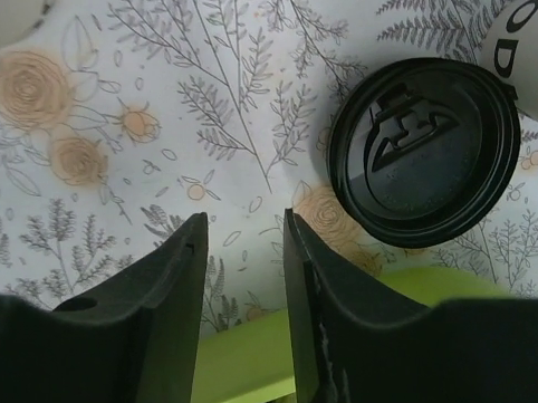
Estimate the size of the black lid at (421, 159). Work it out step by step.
Actual span: about 9.3 cm
Opposite edges: (406, 247), (439, 59)
Apparent span = sqrt((439 - 406)^2 + (247 - 59)^2) = 191 px
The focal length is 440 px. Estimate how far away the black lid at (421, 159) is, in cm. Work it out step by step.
Depth = focal length * actual span / apparent span = 440 * 9.3 / 191 = 21.4 cm
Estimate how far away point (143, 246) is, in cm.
24.9
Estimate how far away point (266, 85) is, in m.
0.225
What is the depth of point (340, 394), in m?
0.062
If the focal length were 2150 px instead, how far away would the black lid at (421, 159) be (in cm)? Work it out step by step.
Depth = focal length * actual span / apparent span = 2150 * 9.3 / 191 = 104.7 cm
